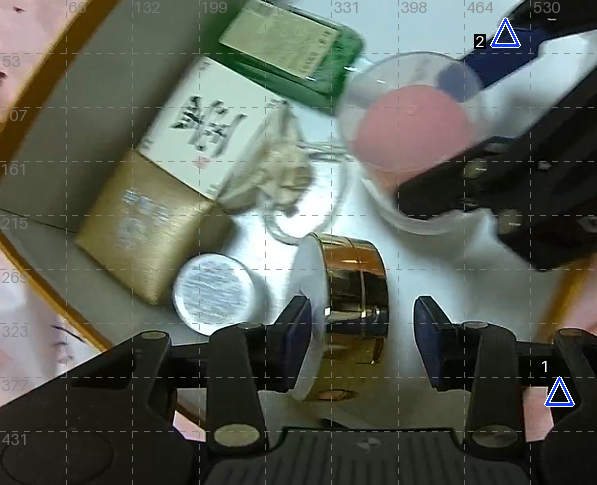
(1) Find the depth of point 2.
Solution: 148 millimetres.
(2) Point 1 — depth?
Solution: 78 millimetres.
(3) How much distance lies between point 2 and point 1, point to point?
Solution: 140 millimetres.
